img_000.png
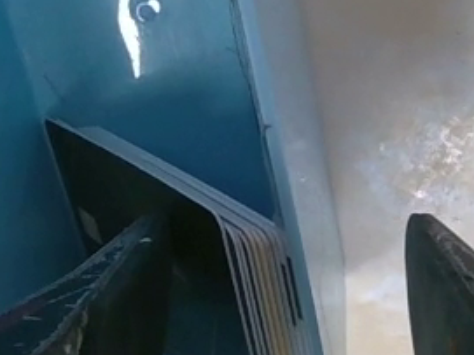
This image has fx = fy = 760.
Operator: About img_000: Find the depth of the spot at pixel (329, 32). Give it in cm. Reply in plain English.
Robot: The spot at pixel (329, 32) sits about 17.8 cm away.
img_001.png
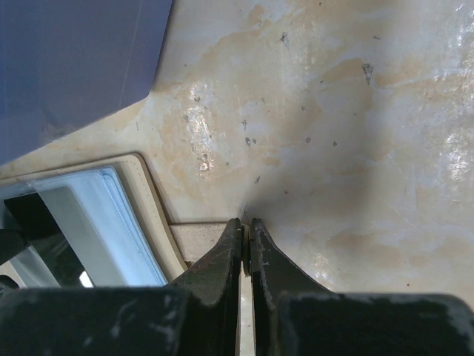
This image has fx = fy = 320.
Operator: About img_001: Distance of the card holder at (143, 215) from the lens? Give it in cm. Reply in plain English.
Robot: About 17.4 cm.
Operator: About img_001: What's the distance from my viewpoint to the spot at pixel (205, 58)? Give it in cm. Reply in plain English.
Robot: Depth: 12.4 cm.
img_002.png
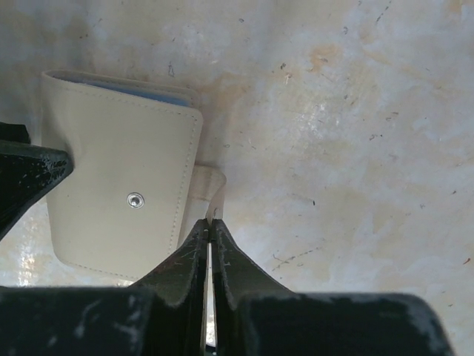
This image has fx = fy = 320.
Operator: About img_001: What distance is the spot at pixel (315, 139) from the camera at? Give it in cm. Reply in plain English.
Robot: 12.1 cm.
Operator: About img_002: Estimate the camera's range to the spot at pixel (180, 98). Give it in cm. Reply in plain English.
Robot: Close to 16.0 cm.
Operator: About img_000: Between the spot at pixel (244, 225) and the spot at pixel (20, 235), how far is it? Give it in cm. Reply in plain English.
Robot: About 6.7 cm.
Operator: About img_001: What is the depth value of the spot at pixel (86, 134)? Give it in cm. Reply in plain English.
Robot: Maybe 16.7 cm.
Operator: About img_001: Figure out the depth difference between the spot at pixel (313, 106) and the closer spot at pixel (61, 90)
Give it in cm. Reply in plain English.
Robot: Looks like 2.5 cm.
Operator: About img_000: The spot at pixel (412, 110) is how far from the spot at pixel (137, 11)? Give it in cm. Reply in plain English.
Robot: I'd say 7.1 cm.
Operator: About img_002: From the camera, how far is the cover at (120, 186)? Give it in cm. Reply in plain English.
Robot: The cover at (120, 186) sits about 15.8 cm away.
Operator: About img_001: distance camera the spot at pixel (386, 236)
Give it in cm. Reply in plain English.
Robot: 12.7 cm.
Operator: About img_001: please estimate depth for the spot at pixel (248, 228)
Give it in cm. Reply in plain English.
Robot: 14.3 cm or so.
